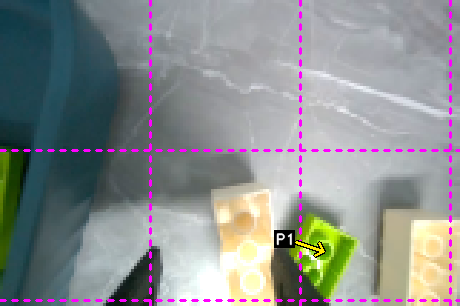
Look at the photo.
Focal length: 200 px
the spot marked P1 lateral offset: right by 7 centimeters
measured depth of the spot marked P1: 13 centimeters
